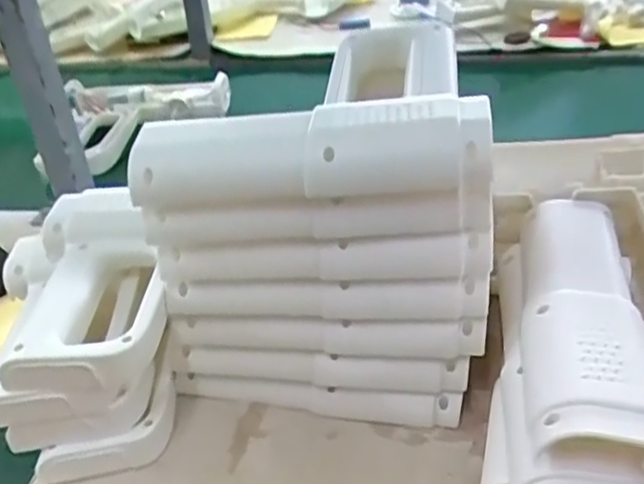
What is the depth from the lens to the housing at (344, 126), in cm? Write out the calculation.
Opposite edges: (136, 138), (491, 110)
Real span parallel to the image plane ≈ 22.9 cm
Span in pixels = sqrt((491 - 136)^2 + (138 - 110)^2) = 356 px
Focal length ≈ 670 px
Distance from the camera = focal length * real span / span in pixels = 670 * 22.9 / 356 = 43.1 cm
